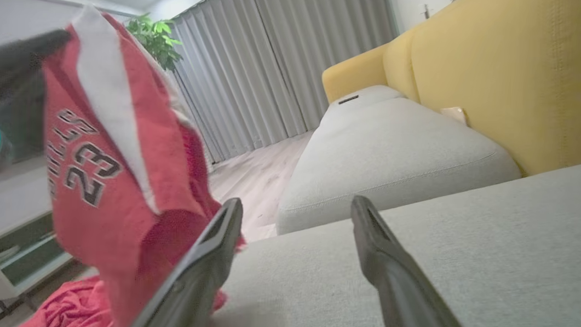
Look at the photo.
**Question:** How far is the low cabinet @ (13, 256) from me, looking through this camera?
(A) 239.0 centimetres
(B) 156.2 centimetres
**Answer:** B

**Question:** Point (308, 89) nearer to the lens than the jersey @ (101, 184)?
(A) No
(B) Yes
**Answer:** A

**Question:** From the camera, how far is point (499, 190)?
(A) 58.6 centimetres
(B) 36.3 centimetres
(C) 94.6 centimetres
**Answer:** B

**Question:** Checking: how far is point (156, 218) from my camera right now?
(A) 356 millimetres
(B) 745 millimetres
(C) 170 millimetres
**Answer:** C

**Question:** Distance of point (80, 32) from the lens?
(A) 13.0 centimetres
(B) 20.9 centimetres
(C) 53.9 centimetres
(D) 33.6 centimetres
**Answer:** B

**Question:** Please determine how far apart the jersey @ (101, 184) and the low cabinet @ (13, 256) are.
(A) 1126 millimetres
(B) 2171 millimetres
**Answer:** B

